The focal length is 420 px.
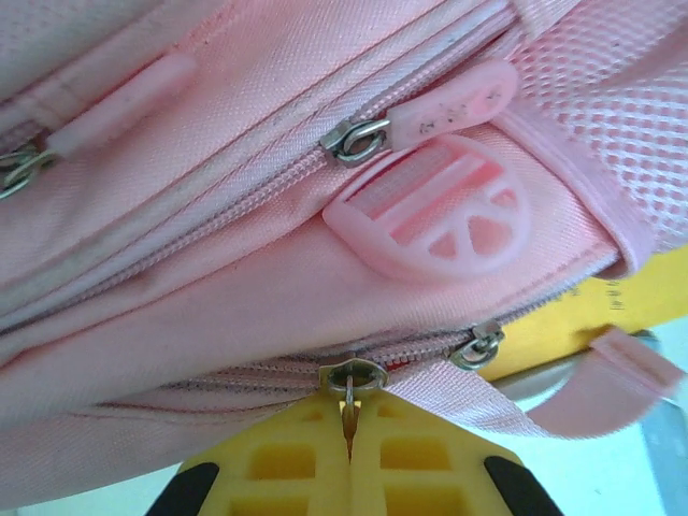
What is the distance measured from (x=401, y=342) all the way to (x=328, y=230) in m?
0.028

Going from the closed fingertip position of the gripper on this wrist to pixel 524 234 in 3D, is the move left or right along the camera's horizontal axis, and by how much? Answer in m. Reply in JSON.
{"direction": "right", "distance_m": 0.033}

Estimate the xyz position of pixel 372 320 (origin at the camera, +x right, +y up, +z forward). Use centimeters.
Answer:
(0.5, -1.2, 8.0)

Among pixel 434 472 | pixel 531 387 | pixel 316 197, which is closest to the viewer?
pixel 434 472

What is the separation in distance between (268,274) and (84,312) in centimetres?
3.3

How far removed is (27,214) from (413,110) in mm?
69

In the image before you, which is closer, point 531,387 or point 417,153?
point 417,153

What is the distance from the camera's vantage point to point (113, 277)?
0.076 metres

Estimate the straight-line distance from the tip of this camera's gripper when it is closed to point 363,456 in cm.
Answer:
2.9

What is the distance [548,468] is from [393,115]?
0.147 metres

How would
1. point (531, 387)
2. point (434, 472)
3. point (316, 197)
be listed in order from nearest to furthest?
point (434, 472) → point (316, 197) → point (531, 387)

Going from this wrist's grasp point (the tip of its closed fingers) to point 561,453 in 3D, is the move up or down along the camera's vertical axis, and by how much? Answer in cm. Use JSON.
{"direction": "down", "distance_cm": 3.8}

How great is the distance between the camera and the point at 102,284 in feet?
0.250

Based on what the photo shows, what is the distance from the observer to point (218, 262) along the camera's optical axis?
0.079 metres

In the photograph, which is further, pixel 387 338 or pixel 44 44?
pixel 387 338

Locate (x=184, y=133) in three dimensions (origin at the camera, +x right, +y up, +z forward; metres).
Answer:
(-0.026, 0.020, 0.069)

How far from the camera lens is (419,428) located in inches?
2.90

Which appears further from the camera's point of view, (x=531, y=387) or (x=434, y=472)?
(x=531, y=387)

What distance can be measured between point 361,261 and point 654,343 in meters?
0.138

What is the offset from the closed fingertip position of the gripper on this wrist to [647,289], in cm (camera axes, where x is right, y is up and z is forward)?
(11.2, 2.3, 6.3)

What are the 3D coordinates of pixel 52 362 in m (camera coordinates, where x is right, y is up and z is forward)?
(-0.053, -0.019, 0.076)

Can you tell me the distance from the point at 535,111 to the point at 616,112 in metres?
0.016

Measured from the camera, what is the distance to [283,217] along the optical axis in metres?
0.081

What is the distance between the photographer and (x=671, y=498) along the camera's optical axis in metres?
0.161

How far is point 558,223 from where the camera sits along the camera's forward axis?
3.30 inches

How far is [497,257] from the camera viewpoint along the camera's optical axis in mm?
80

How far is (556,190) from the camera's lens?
8.4cm
